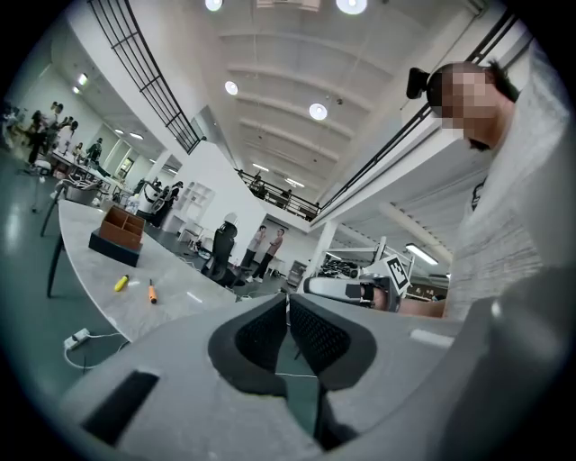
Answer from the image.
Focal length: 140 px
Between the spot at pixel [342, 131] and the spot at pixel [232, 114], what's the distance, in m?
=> Around 4.684 meters.
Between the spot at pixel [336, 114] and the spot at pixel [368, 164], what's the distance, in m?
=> Around 2.290 meters.
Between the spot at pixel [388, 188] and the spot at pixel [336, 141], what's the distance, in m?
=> Around 3.993 meters.
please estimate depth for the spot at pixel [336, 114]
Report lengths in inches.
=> Around 138.1 inches.
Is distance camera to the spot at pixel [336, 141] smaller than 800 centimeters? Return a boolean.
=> True
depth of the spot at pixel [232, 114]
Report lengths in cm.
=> Around 476.4 centimeters.
